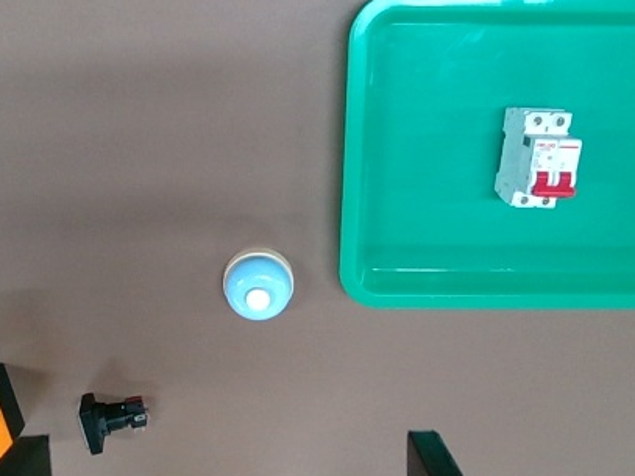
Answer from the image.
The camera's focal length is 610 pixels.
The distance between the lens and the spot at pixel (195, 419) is 60.5 centimetres.
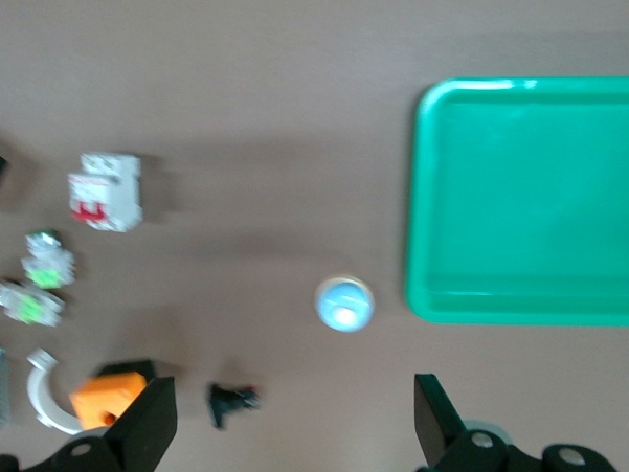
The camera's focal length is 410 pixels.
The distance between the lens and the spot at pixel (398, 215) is 45.4 centimetres.
